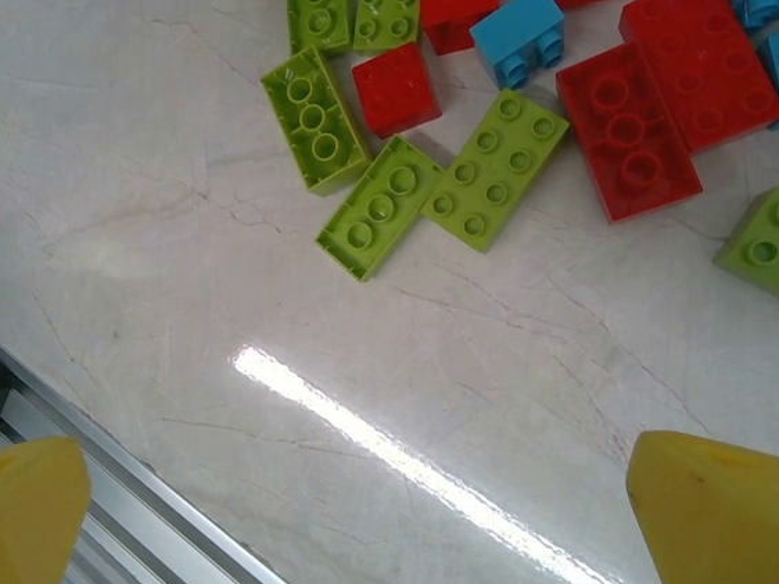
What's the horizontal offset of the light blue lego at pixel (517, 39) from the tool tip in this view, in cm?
right 6.5 centimetres
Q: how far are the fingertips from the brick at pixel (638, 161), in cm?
about 17.3 centimetres
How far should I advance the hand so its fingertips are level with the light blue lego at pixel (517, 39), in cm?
about 16.3 centimetres
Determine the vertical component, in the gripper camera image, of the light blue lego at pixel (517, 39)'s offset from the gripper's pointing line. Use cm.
up 5.5 centimetres
